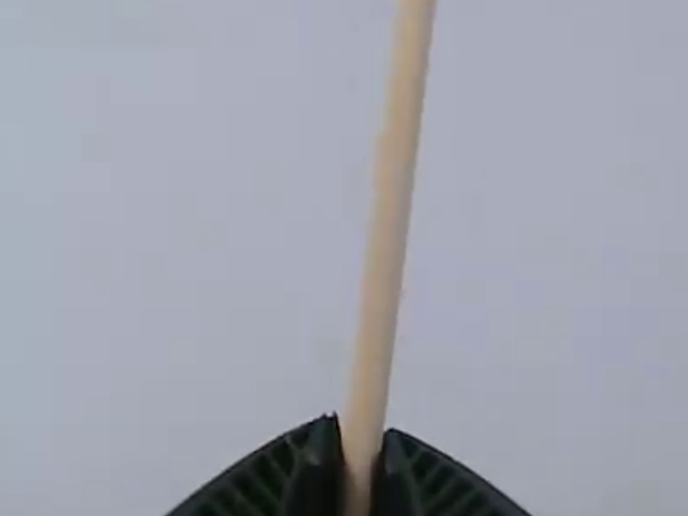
The camera sees the spot at pixel (589, 179) at a depth of 27 centimeters.
The camera is separated from the spot at pixel (241, 56) by 29 centimeters.
The Euclidean distance from the spot at pixel (585, 257) to the spot at pixel (241, 56) measures 14 centimeters.
Between the spot at pixel (260, 486) and the spot at pixel (53, 83), the one more in the foreground is the spot at pixel (260, 486).
